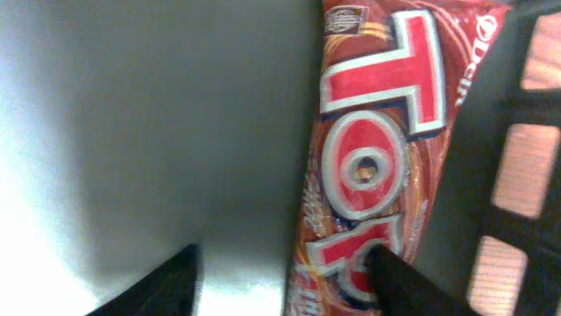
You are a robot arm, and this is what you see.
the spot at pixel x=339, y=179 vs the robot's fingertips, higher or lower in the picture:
higher
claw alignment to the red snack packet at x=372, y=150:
2.6 cm to the right, then 3.9 cm up
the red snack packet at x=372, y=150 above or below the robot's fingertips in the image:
above
